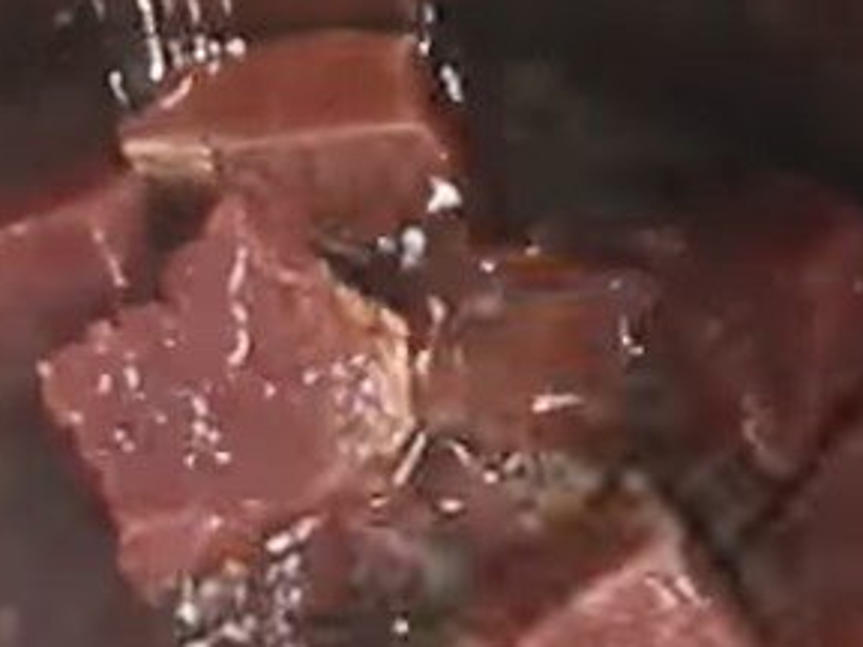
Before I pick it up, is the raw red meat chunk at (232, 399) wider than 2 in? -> no
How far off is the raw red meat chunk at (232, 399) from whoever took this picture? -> 47.3 cm, roughly.
